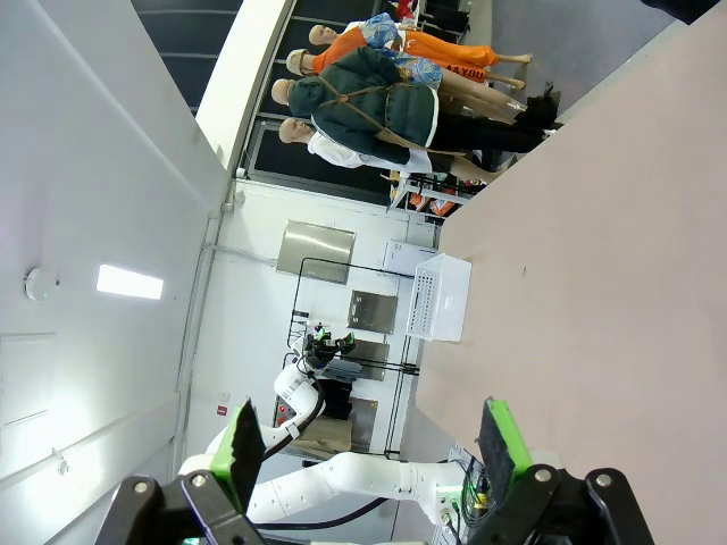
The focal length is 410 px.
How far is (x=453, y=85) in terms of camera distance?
2216 millimetres

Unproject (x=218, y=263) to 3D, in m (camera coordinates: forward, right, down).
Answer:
(4.138, -1.540, -0.259)

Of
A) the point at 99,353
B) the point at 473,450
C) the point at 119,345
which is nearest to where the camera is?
the point at 473,450

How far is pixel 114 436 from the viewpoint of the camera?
2.43 metres

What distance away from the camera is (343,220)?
172.28 inches

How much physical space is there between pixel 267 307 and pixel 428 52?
9.381 ft

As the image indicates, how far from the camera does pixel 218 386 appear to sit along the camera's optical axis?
4.02 metres

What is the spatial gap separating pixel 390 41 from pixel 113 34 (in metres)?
1.54

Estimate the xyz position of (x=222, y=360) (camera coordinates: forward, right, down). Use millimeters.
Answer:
(4046, -1482, 743)

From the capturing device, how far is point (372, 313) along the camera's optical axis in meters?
4.30

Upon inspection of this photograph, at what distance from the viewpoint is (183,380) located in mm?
3781

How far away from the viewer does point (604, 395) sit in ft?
1.39

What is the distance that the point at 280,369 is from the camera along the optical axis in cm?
412.3

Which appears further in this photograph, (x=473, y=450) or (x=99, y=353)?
(x=99, y=353)

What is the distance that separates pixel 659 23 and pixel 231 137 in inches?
146.32

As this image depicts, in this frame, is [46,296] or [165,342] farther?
[165,342]

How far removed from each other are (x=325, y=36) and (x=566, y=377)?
9.248ft
